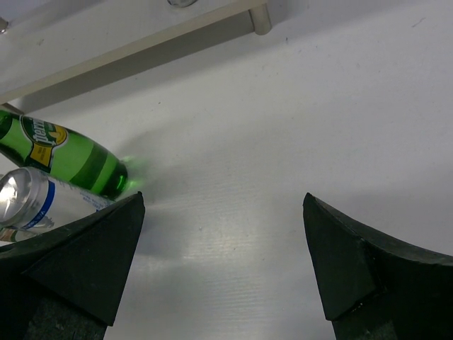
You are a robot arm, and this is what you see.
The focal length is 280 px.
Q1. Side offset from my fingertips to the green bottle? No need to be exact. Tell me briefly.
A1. About 181 mm left.

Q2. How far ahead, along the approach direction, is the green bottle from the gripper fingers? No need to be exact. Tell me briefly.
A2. That'd be 99 mm.

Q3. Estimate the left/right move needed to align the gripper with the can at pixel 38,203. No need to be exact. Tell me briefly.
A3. Best guess: 150 mm left.

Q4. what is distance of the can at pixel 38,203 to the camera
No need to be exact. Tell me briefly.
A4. About 220 mm from the camera.

